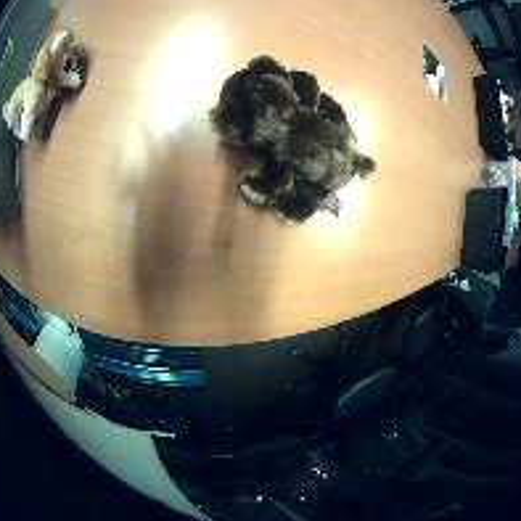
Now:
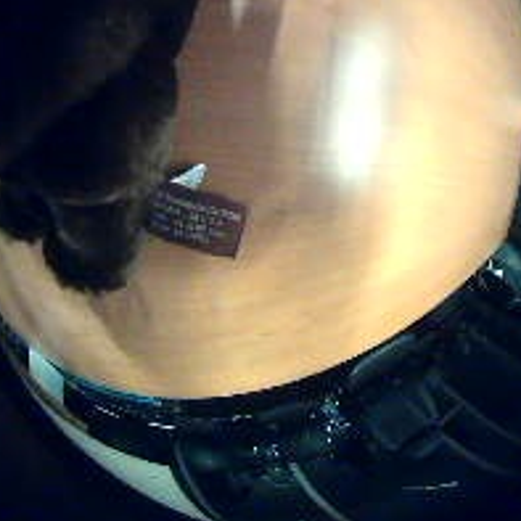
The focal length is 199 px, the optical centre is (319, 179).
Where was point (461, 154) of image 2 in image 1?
[406, 198]
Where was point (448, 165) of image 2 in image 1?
[399, 202]
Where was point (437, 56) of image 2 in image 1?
[394, 156]
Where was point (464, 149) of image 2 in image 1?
[407, 196]
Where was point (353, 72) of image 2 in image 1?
hidden
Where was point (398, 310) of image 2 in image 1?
[380, 284]
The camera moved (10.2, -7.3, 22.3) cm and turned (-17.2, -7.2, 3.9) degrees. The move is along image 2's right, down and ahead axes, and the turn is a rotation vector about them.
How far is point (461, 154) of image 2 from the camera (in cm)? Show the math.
Same point in image 1: (406, 198)
Lens distortion: too large to triangulate
Depth ≈ 19.1 cm
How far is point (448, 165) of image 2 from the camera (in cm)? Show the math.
Same point in image 1: (399, 202)
Lens distortion: too large to triangulate
Depth ≈ 18.2 cm
